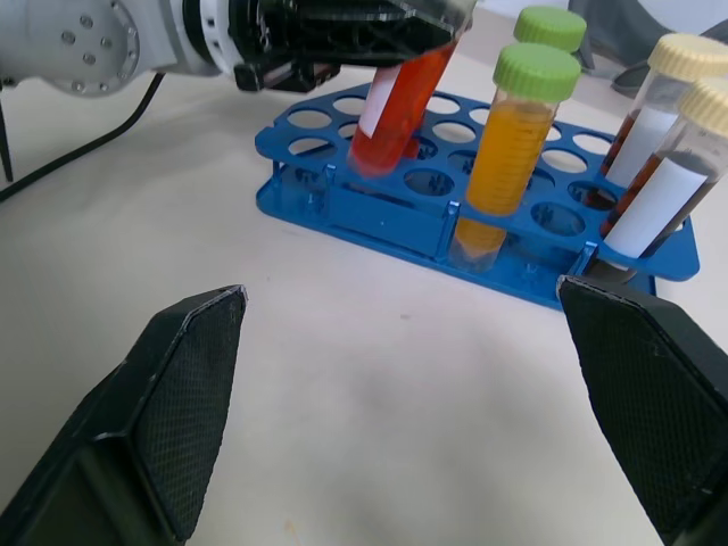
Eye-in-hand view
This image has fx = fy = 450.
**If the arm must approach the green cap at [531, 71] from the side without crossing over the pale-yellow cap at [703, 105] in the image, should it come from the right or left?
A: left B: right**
A

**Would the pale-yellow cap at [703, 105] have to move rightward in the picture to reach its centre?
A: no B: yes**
A

